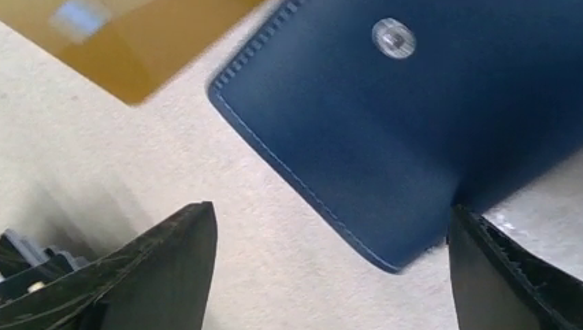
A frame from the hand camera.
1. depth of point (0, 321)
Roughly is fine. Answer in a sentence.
In this image, the depth of point (0, 321) is roughly 0.08 meters.
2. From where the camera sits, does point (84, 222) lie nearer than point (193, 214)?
No
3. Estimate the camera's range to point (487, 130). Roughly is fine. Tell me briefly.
Point (487, 130) appears at a camera distance of 0.13 meters.
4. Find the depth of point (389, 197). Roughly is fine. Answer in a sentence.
From the viewpoint of this photo, point (389, 197) is 0.15 meters away.
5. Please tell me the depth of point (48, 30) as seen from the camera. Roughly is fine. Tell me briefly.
Judging by eye, point (48, 30) is 0.12 meters from the camera.
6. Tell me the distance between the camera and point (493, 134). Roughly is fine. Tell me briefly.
Point (493, 134) is at a depth of 0.13 meters.
